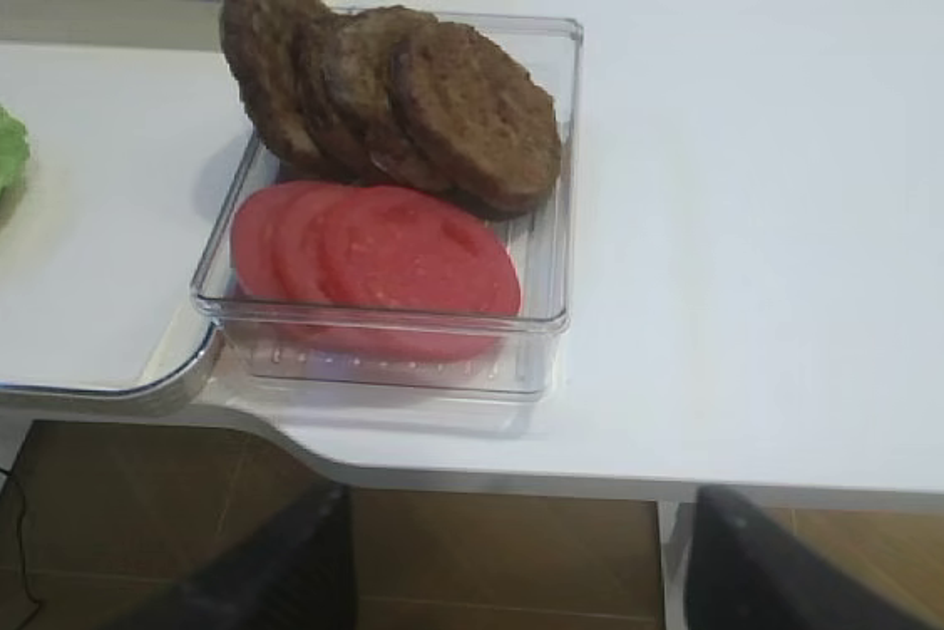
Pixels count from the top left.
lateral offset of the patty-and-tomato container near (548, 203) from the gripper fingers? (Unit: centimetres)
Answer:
Right by 1.3 centimetres
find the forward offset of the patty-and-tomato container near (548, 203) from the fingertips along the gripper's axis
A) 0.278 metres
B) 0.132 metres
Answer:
A
